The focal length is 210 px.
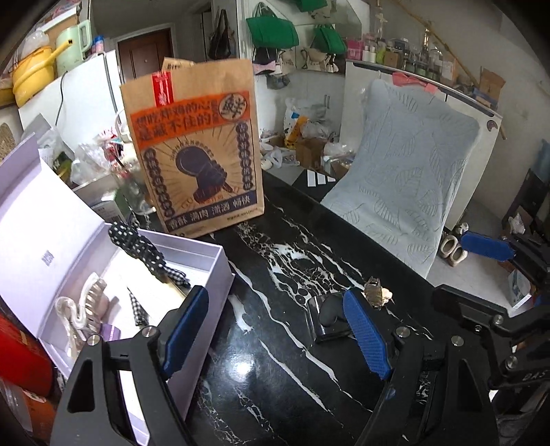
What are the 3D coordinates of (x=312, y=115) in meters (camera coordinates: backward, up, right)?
(-1.827, 1.153, 0.378)

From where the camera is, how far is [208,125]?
20.8 cm

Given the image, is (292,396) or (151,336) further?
(292,396)

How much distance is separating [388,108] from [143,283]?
820mm

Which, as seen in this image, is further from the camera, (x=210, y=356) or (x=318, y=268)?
(x=318, y=268)

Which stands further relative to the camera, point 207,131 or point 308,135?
point 308,135

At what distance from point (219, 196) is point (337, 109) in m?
2.00

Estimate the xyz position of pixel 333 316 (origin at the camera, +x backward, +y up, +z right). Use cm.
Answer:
(-18.4, -8.0, 5.7)

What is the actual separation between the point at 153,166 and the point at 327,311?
244 mm

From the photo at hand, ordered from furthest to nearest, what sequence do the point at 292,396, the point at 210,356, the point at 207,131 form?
the point at 207,131
the point at 210,356
the point at 292,396

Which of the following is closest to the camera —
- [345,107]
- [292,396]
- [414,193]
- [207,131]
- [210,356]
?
[292,396]

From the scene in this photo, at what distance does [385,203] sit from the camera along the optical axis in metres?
0.67

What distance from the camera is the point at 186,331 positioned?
7.9 cm

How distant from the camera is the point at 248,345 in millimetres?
198

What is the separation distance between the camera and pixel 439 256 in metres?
1.14

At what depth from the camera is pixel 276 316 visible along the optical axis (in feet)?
0.72

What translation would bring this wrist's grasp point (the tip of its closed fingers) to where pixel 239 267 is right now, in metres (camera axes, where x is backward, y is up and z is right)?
(-0.137, -0.010, -0.045)

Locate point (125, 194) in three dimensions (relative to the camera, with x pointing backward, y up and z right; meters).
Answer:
(-0.318, 0.070, -0.277)

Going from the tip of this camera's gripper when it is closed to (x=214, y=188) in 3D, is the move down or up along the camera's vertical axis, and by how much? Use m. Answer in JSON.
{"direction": "up", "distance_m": 0.092}

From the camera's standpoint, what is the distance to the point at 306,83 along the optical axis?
181.1 centimetres

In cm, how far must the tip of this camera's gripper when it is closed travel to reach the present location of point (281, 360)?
11.0

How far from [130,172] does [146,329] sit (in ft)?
1.20

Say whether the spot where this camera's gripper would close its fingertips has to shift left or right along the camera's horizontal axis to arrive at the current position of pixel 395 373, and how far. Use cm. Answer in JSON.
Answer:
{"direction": "right", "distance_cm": 4.0}

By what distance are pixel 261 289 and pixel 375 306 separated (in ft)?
0.43

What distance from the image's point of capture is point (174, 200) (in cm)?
24.8

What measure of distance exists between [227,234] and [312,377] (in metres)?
0.22

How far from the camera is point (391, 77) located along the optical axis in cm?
92.3
